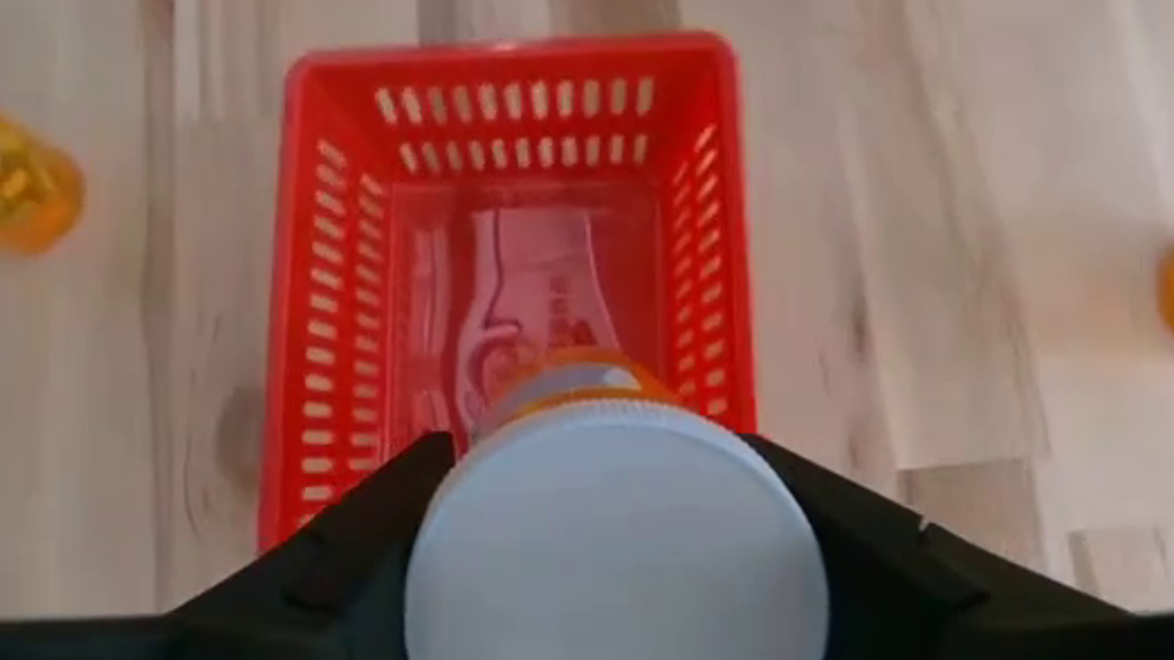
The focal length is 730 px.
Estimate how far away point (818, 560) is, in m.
0.072
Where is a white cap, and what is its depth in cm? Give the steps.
Location: (618, 596)
Opposite edges: (409, 569), (822, 569)
Span in the image = 822 - 409 = 413 px
True span ≈ 4.1 cm
Depth = focal length · true span / span in the image = 730 · 4.1 / 413 = 7.2 cm
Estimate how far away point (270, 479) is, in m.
0.169
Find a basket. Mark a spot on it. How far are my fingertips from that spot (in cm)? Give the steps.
Where the fingertips would meet: pixel (605, 460), depth ≈ 10.9 cm
Basket: pixel (512, 189), depth ≈ 23.0 cm
Forward = object depth - fingertip depth = 23.0 - 10.9 = 12.1 cm
Right of the fingertips ≈ -1.7 cm
Down from the fingertips ≈ -6.5 cm
Straight-line distance = √(forward² + right² + down²) = √(12.1² + (-1.7)² + (-6.5)²) = 13.8 cm
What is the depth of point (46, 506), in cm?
23.1
